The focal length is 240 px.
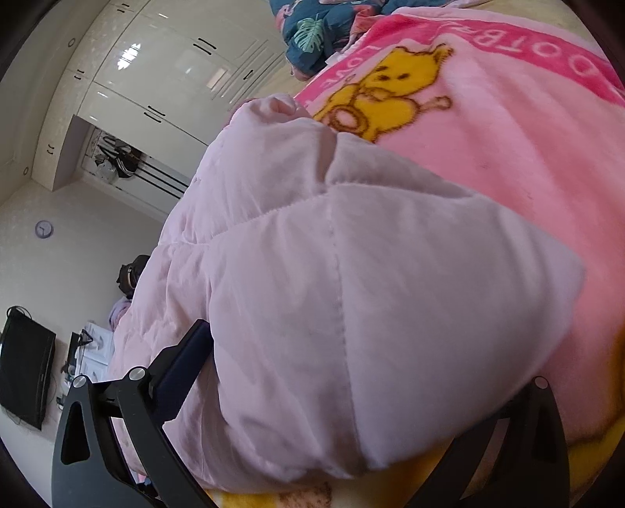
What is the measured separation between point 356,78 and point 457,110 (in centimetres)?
19.5

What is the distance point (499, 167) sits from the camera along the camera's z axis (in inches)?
3.47

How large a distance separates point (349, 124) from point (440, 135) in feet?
0.36

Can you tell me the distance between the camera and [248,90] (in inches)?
71.29

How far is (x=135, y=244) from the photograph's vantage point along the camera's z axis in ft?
7.52

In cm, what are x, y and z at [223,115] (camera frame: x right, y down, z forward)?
(-83.4, -135.1, 189.1)

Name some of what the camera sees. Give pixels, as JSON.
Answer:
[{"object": "black TV", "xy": [23, 371]}, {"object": "blanket", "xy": [508, 136]}]

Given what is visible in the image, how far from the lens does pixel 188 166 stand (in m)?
2.09

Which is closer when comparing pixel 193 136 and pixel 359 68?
pixel 359 68

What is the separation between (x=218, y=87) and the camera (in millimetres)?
1693

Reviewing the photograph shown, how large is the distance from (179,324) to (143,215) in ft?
11.37

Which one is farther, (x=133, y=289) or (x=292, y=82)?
(x=133, y=289)

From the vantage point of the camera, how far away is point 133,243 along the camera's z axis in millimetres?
2284

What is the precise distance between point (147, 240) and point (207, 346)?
3.14m

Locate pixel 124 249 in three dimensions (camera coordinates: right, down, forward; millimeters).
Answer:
(-2113, -83, 2106)

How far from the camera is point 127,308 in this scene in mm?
1361

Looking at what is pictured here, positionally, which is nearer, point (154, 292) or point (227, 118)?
point (154, 292)

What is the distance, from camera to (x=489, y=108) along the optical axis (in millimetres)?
96
